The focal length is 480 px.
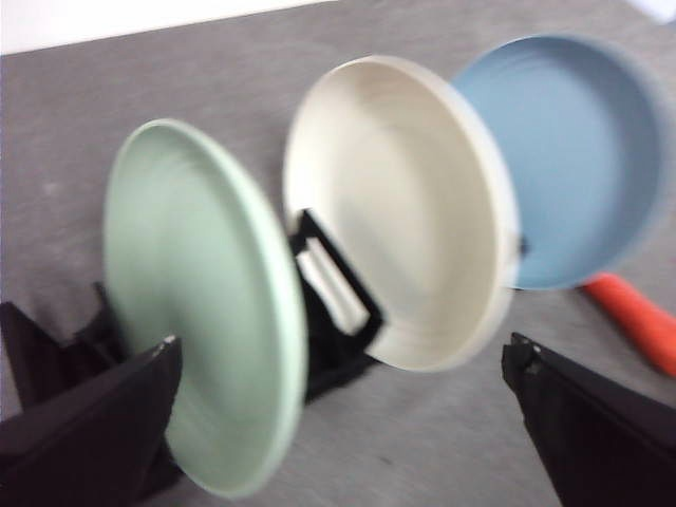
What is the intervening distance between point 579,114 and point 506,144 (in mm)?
61

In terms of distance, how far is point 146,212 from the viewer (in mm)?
311

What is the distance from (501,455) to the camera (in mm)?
350

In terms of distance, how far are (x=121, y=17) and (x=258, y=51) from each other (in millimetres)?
154

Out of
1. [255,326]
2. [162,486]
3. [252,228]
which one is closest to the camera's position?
[252,228]

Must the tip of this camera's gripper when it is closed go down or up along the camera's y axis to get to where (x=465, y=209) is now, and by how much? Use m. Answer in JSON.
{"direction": "up", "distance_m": 0.051}

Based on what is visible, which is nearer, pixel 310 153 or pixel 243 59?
pixel 310 153

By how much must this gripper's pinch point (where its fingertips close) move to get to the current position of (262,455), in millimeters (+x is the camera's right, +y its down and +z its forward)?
(-38, 65, 87)

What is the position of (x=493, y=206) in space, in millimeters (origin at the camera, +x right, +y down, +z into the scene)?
(72, -23, 235)

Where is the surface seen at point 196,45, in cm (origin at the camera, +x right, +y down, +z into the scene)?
(-17.8, -24.9, 57.5)

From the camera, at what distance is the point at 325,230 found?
1.139 ft

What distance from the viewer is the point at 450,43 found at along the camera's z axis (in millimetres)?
656

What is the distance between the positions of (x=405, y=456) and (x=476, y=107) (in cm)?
29.2

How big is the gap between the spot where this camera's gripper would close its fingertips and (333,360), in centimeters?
22.7

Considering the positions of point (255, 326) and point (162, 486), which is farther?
point (162, 486)

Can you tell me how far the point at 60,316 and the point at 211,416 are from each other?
0.540ft

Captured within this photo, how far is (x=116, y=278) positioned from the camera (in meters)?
0.326

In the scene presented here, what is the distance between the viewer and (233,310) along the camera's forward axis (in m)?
0.252

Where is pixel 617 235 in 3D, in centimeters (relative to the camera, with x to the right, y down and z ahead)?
(19.7, -1.4, 35.0)

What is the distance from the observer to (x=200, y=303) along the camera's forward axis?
10.96 inches

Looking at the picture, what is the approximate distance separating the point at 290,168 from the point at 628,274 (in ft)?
1.160

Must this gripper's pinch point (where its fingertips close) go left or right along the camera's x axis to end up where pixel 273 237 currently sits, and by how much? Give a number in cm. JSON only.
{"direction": "left", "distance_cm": 3.2}

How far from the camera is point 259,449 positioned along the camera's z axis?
225mm

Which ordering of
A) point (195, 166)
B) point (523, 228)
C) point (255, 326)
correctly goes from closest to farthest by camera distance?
point (255, 326)
point (195, 166)
point (523, 228)

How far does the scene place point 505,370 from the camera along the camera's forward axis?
0.486 ft

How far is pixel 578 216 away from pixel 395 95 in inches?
7.53
